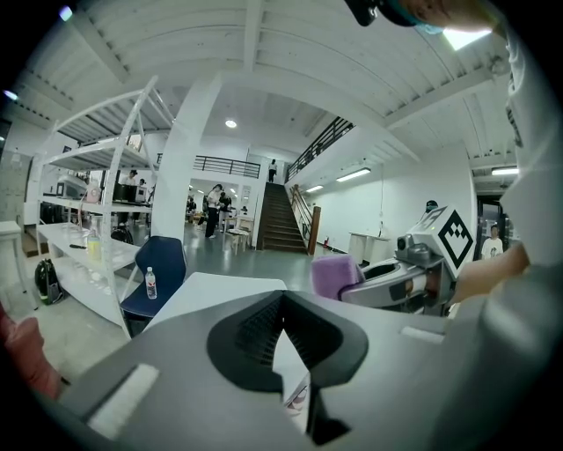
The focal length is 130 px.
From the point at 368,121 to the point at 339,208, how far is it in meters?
2.76

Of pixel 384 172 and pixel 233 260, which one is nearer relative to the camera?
pixel 233 260

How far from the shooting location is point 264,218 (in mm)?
3152

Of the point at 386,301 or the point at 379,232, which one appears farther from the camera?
the point at 379,232

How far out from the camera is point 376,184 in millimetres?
2832

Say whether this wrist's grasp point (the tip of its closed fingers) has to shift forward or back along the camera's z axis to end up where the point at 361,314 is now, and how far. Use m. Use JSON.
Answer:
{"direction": "back", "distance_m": 0.056}

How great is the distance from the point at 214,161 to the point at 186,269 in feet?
17.50

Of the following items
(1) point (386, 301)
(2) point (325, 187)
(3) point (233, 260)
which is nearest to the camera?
(1) point (386, 301)

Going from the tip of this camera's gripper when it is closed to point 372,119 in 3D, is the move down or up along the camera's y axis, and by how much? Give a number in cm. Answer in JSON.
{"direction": "up", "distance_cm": 150.0}

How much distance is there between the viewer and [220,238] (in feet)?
11.67

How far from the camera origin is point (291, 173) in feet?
17.02

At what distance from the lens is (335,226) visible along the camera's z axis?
399.1cm

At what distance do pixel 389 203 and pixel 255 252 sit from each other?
320.9cm

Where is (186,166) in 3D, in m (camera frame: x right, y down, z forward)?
(-0.863, -0.532, 0.982)

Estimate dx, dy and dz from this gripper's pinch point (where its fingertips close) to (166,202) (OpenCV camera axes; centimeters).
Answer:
(-95.9, -24.4, 77.4)

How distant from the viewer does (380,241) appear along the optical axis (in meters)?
2.36

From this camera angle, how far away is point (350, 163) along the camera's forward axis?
10.209 feet

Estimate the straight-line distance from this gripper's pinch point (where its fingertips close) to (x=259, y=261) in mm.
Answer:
2429

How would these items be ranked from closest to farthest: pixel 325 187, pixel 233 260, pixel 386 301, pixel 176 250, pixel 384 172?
pixel 386 301 < pixel 176 250 < pixel 233 260 < pixel 384 172 < pixel 325 187

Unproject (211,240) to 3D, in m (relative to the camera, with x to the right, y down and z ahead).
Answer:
(-1.824, 0.405, 3.179)

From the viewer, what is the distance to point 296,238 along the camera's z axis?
12.307ft

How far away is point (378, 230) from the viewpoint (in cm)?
267.2

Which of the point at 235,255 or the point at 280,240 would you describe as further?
the point at 280,240

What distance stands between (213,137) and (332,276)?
266.01 inches

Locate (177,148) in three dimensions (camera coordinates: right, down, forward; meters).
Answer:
(-0.904, -0.662, 0.872)

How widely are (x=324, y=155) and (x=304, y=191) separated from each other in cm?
165.2

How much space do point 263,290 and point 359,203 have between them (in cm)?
348.3
